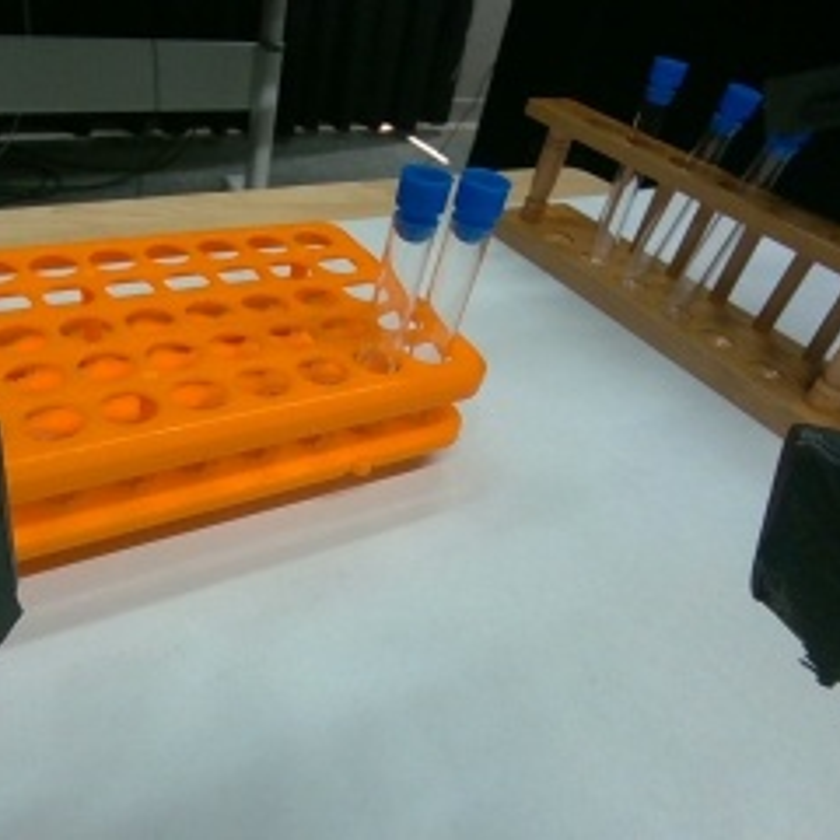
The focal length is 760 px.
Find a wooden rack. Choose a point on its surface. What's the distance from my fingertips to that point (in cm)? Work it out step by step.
Where the fingertips would meet: at (376, 472), depth ~ 11.4 cm
Wooden rack: at (792, 383), depth ~ 37.3 cm
Forward = object depth - fingertip depth = 37.3 - 11.4 = 25.9 cm
Right of the fingertips ~ 22.8 cm
Down from the fingertips ~ -2.7 cm
Distance = sqrt(forward**2 + right**2 + down**2) = sqrt(25.9**2 + 22.8**2 + (-2.7)**2) = 34.6 cm
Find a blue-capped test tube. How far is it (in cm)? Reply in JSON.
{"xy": [484, 187], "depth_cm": 23.2}
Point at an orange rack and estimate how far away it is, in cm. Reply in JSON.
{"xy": [155, 355], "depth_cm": 25.9}
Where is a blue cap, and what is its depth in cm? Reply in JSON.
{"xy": [663, 78], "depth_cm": 39.0}
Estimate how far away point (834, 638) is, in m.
0.08
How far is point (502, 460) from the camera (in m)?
0.32
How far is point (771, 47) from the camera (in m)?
1.02
